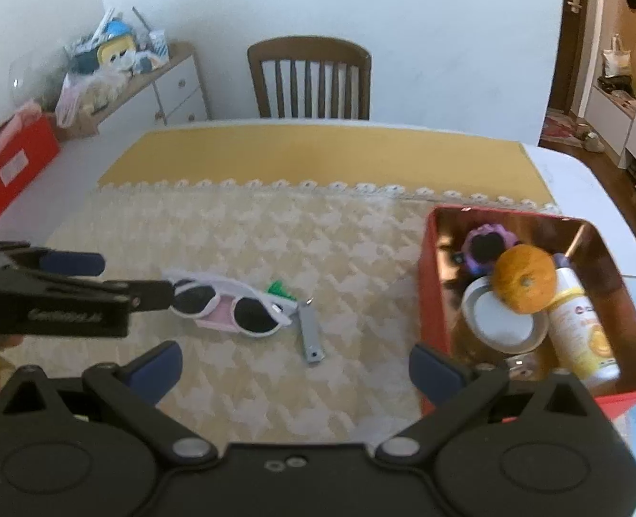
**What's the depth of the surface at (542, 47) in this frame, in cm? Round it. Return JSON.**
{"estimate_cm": 87}

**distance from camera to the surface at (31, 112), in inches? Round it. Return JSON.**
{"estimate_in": 20}

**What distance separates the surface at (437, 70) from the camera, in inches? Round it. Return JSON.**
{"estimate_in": 40}

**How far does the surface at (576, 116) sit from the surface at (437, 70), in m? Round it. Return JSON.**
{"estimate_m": 2.15}

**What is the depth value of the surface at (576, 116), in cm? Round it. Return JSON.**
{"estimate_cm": 217}

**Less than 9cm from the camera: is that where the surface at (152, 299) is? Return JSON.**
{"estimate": false}

